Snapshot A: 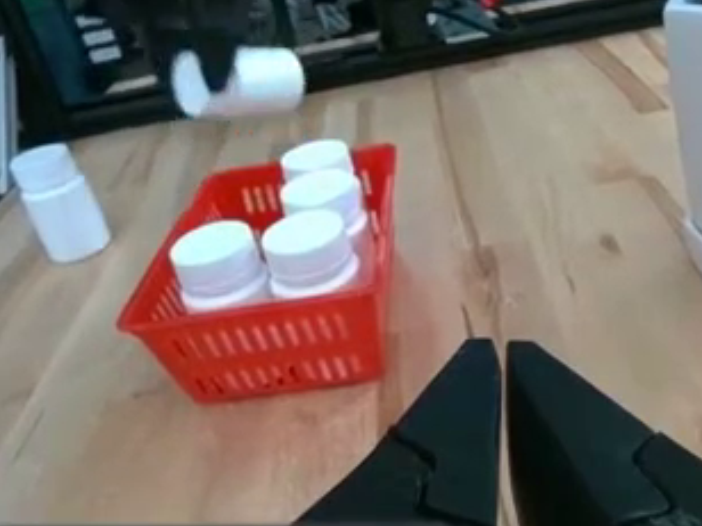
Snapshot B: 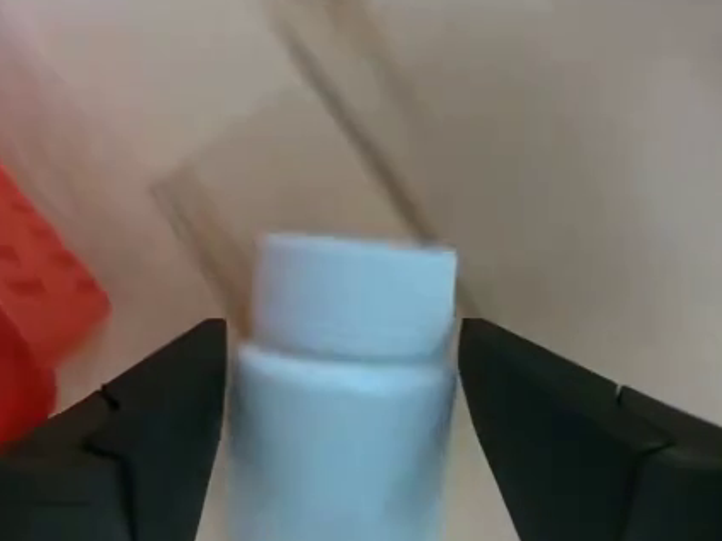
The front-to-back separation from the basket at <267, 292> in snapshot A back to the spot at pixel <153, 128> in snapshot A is 16.1 inches.
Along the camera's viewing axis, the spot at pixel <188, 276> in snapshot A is 12.4 inches out.
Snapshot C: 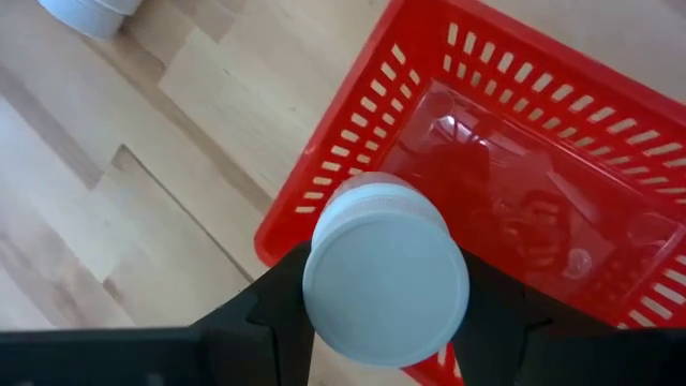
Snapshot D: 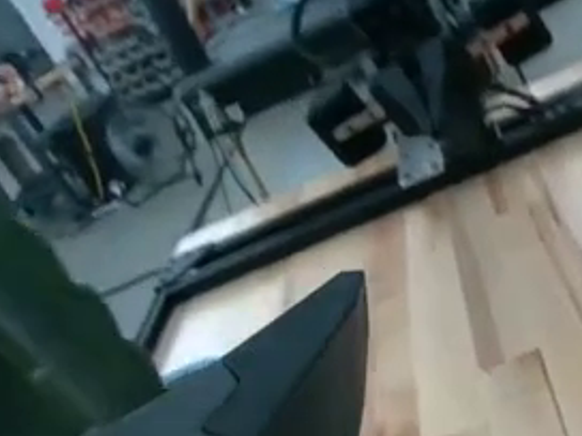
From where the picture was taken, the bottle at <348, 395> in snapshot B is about 3.7 inches away.
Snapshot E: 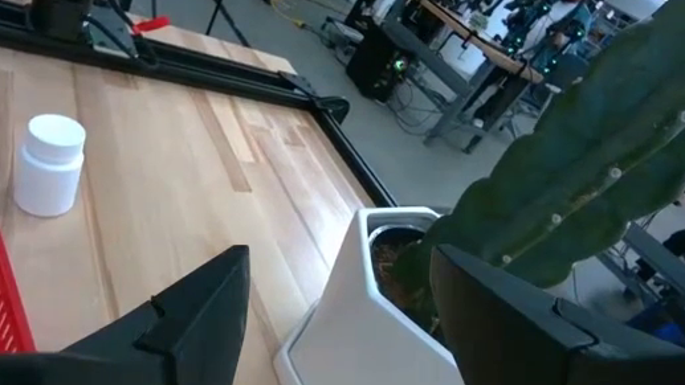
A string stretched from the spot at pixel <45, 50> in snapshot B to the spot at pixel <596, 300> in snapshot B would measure 5.3 inches.
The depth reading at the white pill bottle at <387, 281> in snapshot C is 2.9 inches.
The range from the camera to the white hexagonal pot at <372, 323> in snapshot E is 9.2 inches.
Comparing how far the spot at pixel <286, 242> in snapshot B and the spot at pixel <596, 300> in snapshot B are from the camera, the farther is the spot at pixel <596, 300> in snapshot B.
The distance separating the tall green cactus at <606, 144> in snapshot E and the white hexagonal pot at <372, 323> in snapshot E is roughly 5.5 inches.
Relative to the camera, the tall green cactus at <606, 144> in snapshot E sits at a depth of 7.8 inches.
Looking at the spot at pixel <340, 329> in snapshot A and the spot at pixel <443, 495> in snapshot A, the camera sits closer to the spot at pixel <443, 495> in snapshot A.
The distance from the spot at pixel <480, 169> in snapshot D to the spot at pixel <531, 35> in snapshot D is 7.5 inches.
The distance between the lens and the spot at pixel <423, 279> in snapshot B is 3.9 inches.
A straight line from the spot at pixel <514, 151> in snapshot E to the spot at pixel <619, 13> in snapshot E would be 185.7 inches long.
